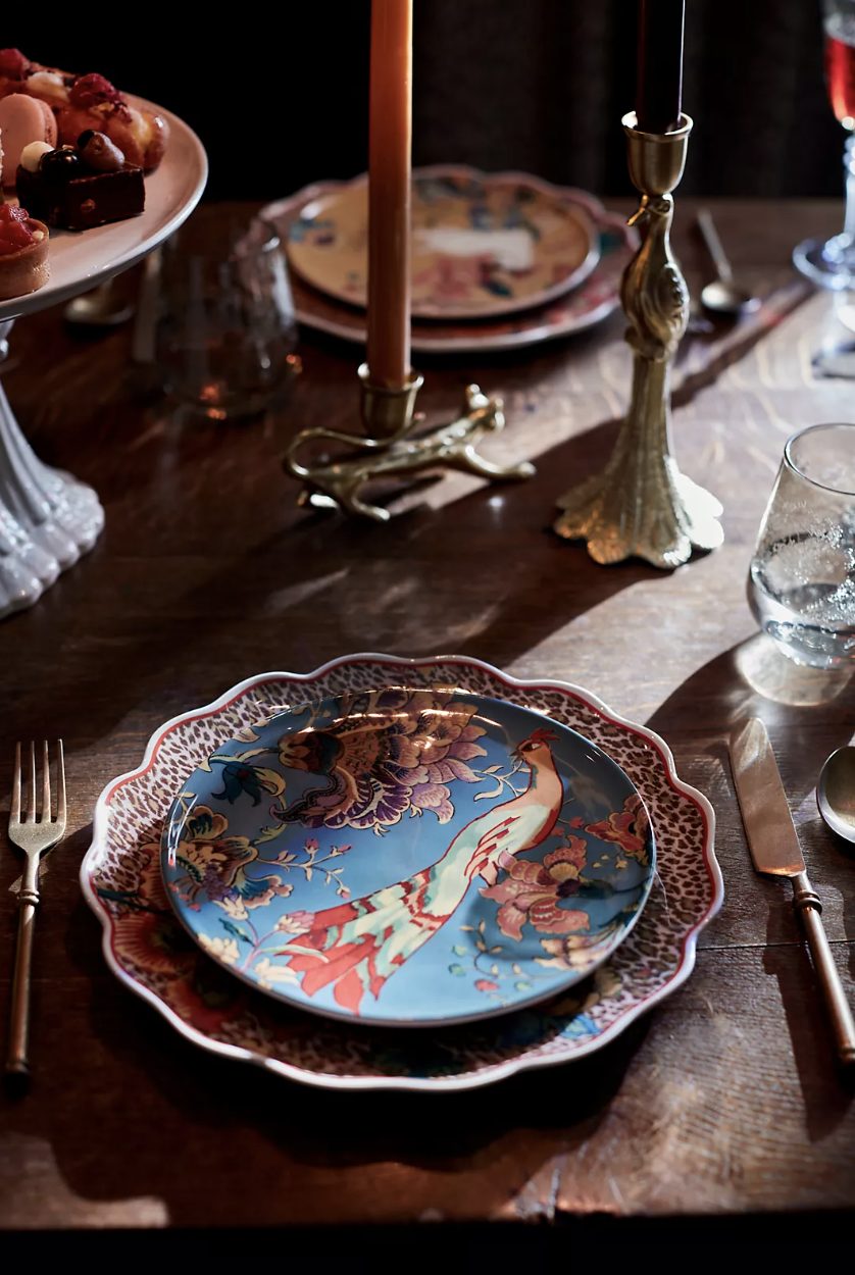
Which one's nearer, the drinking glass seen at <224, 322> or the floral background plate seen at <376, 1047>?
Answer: The floral background plate
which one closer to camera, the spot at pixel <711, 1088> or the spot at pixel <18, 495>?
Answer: The spot at pixel <711, 1088>
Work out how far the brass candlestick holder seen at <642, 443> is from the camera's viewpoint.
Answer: Approximately 103.4 cm
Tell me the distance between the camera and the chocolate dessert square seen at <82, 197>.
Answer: Approximately 93.2 cm
